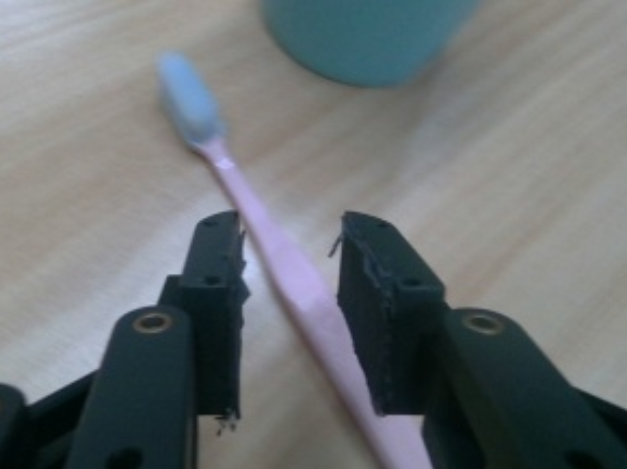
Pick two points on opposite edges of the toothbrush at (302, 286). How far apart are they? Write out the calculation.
Actual span ≈ 1.4 cm
Edge pixels: (282, 298), (321, 275)
Span in the image = √((321 − 282)² + (298 − 275)²) = 45 px
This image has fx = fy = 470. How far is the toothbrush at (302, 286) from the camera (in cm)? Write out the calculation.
Depth = focal length × actual span ÷ span in the image = 470 × 1.4 ÷ 45 = 14.6 cm
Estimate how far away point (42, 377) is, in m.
0.119
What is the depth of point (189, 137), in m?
0.145
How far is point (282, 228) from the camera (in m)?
0.141
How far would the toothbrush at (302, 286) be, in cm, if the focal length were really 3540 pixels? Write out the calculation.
Depth = focal length × actual span ÷ span in the image = 3540 × 1.4 ÷ 45 = 110.1 cm
